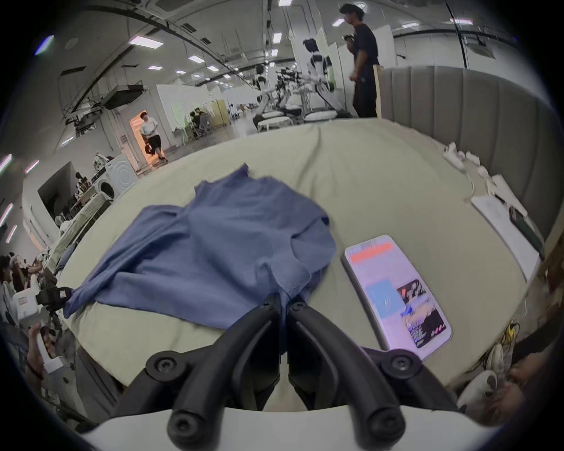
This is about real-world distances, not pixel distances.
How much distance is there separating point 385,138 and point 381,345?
642 millimetres

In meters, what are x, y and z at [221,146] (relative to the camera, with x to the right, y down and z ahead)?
(-0.334, -0.436, 0.823)

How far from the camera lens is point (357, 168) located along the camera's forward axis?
1.100 feet

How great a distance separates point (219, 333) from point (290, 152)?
1.597ft

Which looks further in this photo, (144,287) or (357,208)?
(357,208)

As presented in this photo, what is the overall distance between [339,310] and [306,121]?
257.9 cm

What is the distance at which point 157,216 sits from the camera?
339 millimetres

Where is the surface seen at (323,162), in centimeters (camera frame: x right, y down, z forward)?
(10.2, -15.5, 38.7)

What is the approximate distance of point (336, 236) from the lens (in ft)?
0.690

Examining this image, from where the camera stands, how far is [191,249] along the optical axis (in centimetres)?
23.2

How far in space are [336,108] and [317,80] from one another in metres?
0.541

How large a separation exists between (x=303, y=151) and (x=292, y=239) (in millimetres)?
385

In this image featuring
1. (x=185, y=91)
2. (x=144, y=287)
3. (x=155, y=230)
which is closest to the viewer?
(x=144, y=287)

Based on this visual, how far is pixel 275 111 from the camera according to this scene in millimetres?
3266

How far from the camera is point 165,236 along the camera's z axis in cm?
25.8

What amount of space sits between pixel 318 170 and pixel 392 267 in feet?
0.882

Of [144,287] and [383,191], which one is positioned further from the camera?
[383,191]

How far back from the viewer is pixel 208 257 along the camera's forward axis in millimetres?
200

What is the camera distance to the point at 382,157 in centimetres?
36.4

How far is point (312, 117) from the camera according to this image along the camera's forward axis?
205.4 cm

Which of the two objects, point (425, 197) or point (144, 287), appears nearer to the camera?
point (144, 287)

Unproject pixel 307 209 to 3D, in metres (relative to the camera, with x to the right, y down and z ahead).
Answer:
(0.037, -0.024, 0.240)

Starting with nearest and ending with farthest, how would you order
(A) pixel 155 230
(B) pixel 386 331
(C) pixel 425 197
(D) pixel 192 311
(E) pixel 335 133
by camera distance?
(B) pixel 386 331 → (D) pixel 192 311 → (C) pixel 425 197 → (A) pixel 155 230 → (E) pixel 335 133
